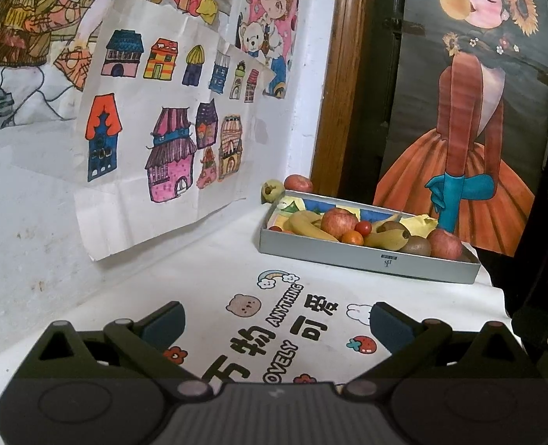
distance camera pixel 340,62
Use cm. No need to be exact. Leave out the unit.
63
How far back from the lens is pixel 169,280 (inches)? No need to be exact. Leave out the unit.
12
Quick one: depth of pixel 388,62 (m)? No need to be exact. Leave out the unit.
0.76
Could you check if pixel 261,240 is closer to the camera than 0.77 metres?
yes
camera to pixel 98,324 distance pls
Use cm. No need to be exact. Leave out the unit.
22
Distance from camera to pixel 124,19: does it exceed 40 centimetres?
no
